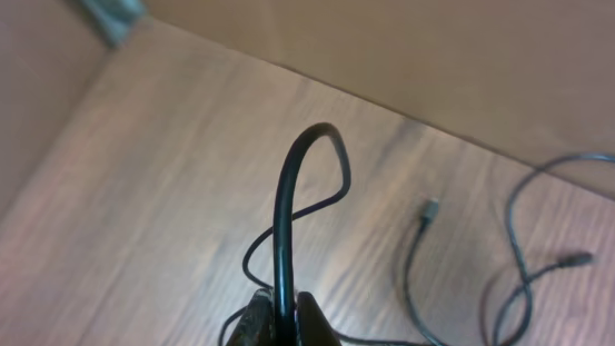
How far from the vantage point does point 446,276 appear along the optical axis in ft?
1.18

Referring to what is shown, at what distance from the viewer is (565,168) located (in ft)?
1.17

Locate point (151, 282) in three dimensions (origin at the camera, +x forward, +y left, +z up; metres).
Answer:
(0.383, 0.170, -0.119)

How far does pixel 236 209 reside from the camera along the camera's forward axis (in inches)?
15.62

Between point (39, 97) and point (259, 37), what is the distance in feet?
0.86

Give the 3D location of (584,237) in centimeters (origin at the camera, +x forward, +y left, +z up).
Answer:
(36.0, -27.0, -6.3)

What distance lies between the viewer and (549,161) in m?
0.36

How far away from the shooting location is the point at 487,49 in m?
0.26

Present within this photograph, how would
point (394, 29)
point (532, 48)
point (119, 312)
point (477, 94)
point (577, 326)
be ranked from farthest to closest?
point (119, 312)
point (577, 326)
point (477, 94)
point (394, 29)
point (532, 48)

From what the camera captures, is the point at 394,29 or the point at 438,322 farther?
the point at 438,322

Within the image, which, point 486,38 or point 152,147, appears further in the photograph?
point 152,147

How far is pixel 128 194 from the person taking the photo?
0.41m

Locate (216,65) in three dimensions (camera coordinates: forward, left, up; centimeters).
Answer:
(44.9, 11.5, 13.5)

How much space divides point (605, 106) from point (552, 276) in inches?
6.94

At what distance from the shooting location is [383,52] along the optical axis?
0.32 metres

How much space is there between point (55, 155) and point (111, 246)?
146mm

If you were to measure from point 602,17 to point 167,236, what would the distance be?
0.40m

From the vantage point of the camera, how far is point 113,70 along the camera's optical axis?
1.512ft

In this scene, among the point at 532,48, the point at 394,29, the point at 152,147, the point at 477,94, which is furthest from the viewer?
the point at 152,147

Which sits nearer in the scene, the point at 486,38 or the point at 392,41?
the point at 486,38

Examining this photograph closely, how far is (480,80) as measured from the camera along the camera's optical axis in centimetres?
29.3

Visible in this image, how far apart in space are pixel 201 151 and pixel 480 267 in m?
0.32

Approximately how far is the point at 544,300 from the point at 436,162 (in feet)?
0.54
